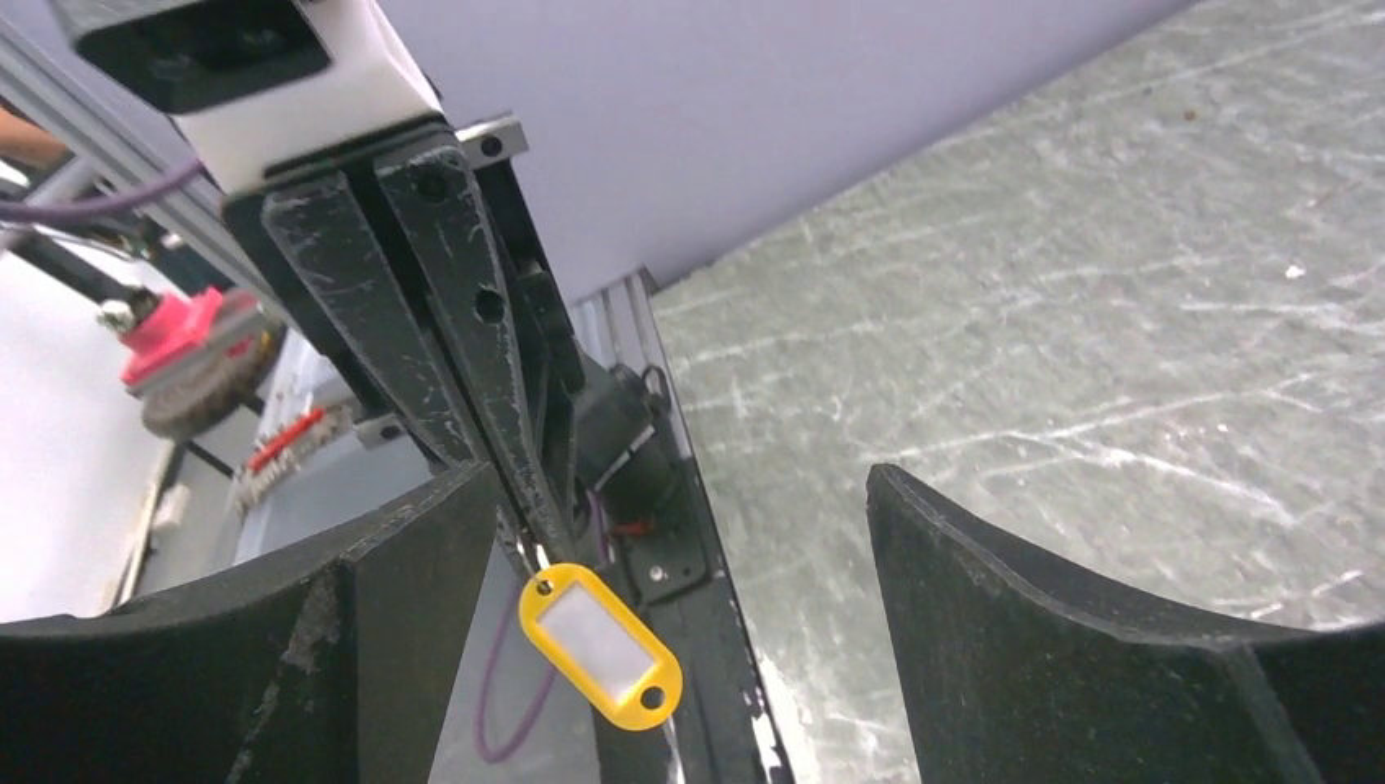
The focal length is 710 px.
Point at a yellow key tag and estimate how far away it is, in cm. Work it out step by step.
Pixel: (583, 629)
Edge pixels: (533, 577), (669, 716)
Apparent span = sqrt((669 - 533)^2 + (716 - 577)^2) = 194 px
Actual span ≈ 4.8 cm
Distance = focal length * actual span / apparent span = 710 * 4.8 / 194 = 17.6 cm
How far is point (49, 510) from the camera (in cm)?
230.9
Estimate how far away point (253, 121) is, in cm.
17.1
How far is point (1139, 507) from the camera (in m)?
0.420
